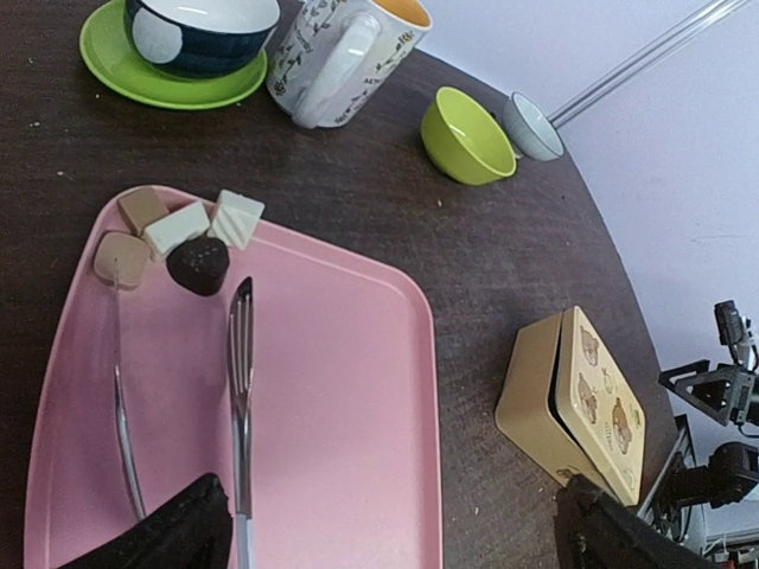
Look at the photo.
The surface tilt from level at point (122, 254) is 10°.
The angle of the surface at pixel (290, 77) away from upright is 1°.
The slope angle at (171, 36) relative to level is 87°.
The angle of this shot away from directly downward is 44°.
